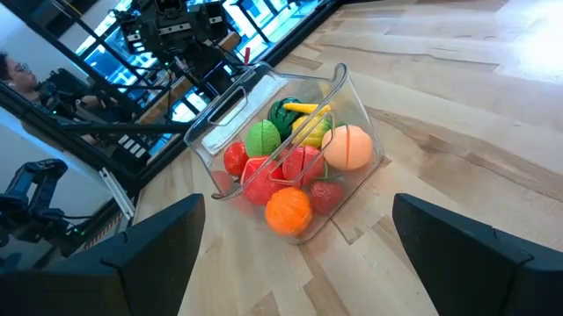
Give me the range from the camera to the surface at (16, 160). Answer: Roughly 3009 millimetres
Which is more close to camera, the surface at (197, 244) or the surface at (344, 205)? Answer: The surface at (197, 244)
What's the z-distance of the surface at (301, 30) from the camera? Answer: Roughly 741 millimetres
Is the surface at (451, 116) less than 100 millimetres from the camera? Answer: No
